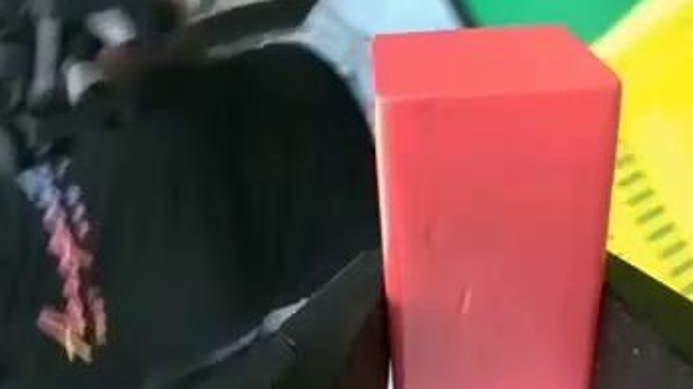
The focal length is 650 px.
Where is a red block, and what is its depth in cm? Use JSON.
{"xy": [492, 242], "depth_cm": 8.4}
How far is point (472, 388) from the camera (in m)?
0.094
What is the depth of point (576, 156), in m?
0.079
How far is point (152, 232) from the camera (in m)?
0.543
